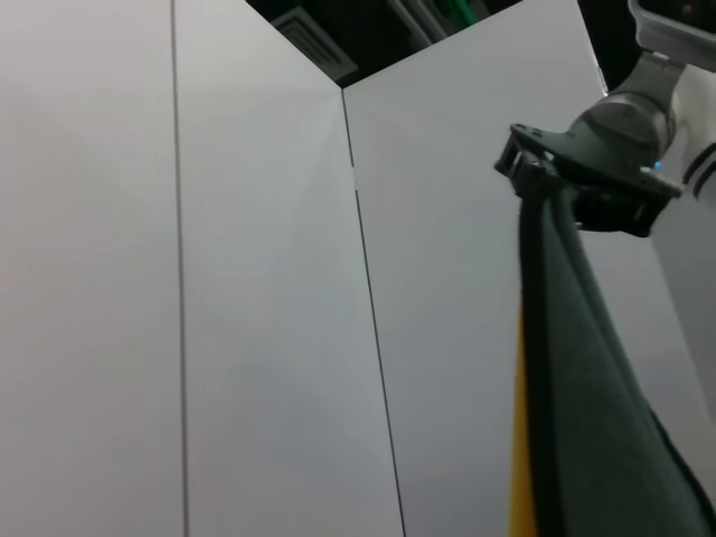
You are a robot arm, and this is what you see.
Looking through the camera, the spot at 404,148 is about one thousand sixty-three millimetres away.
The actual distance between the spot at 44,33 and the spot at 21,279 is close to two hundred forty-four millimetres.
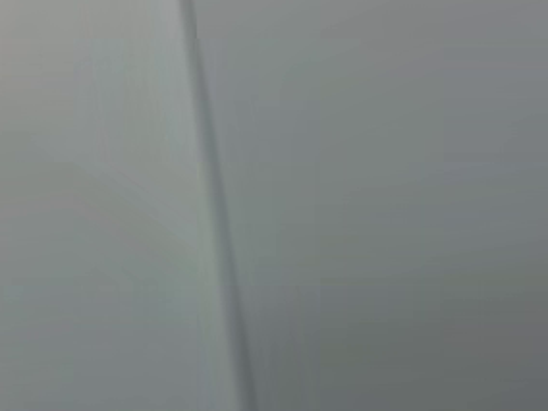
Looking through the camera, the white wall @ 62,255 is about seven hundred seventy-two millimetres away.
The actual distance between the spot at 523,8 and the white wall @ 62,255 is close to four hundred two millimetres.
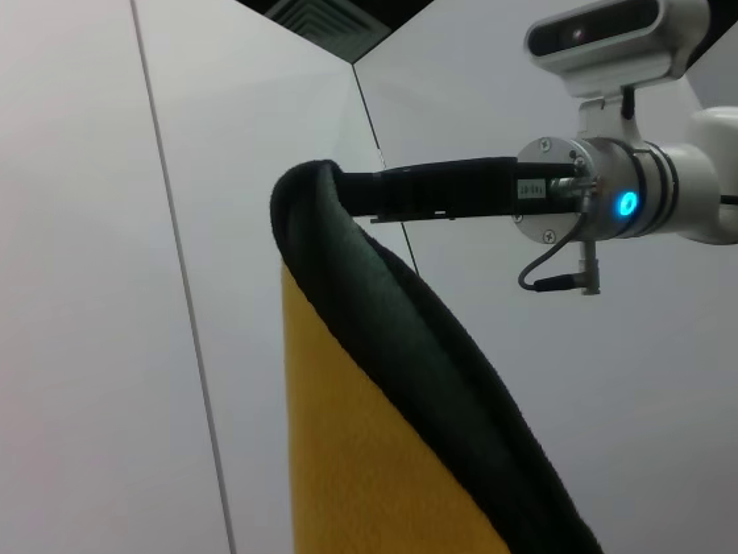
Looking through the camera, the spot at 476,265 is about nine hundred ninety-six millimetres away.
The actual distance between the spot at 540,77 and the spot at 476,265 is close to two hundred forty-five millimetres.
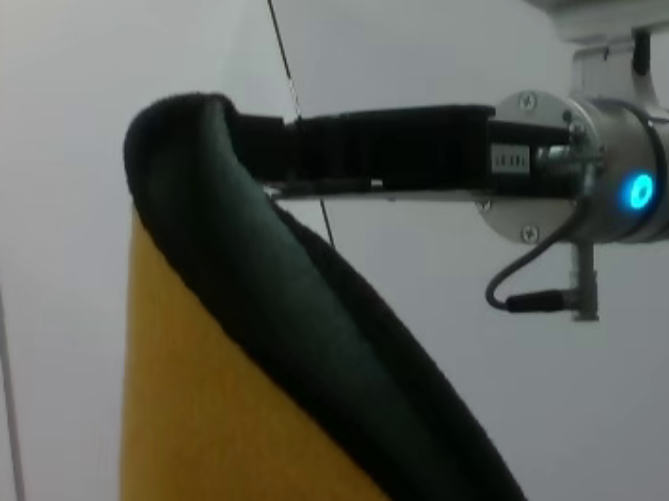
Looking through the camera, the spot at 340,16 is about one thousand one hundred eleven millimetres away.
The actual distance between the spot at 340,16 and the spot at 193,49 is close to one hundred seventy-three millimetres.
